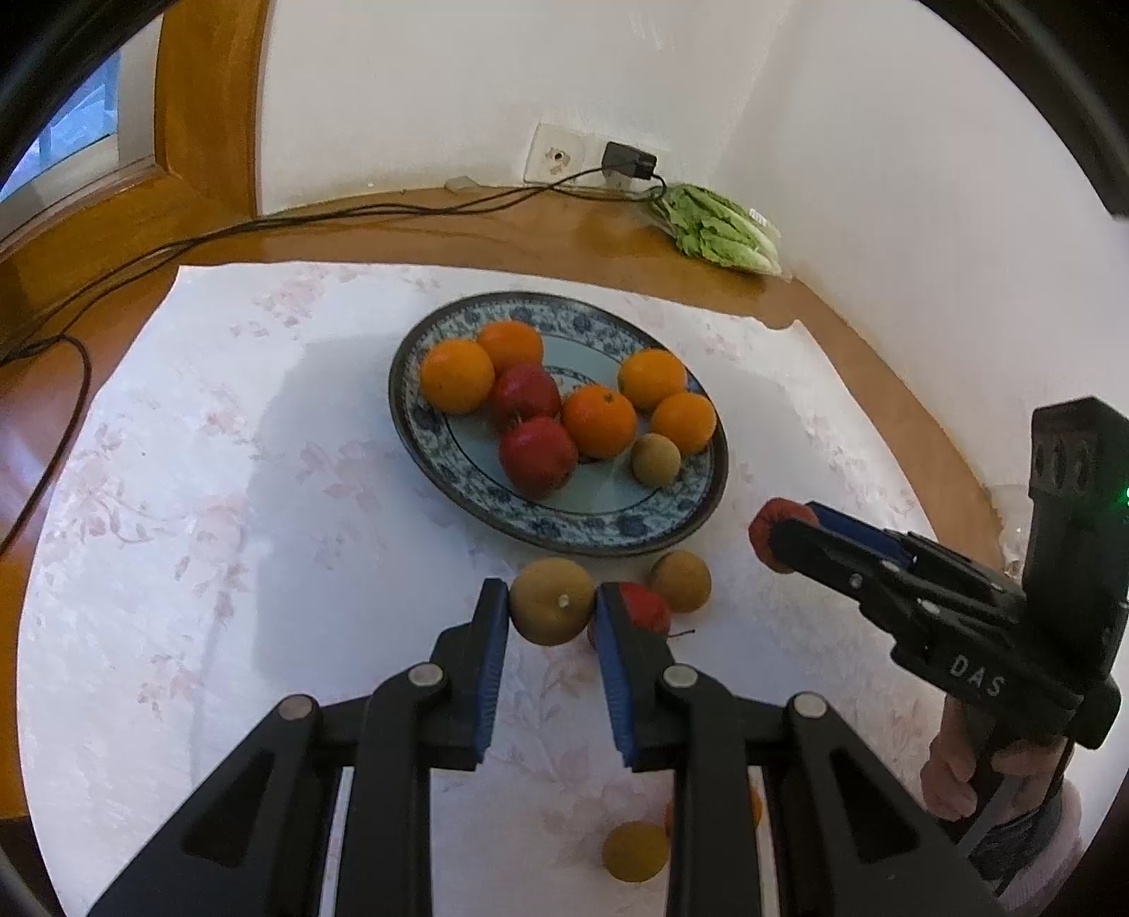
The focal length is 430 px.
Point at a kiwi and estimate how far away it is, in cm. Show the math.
Pixel: (554, 590)
Opposite edges: (552, 558), (552, 645)
Size in the image = 645 - 558 = 87 px
Actual size ~ 2.4 cm
Distance = focal length * actual size / size in the image = 430 * 2.4 / 87 = 11.9 cm
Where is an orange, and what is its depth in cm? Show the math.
Pixel: (598, 415)
Opposite edges: (580, 387), (621, 452)
Size in the image = sqrt((621 - 580)**2 + (452 - 387)**2) = 77 px
Actual size ~ 3.5 cm
Distance = focal length * actual size / size in the image = 430 * 3.5 / 77 = 19.5 cm
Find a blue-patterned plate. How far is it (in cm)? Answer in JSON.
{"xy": [601, 513], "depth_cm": 19.0}
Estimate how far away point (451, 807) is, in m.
0.112
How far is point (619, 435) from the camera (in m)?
0.192
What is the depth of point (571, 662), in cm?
15.4
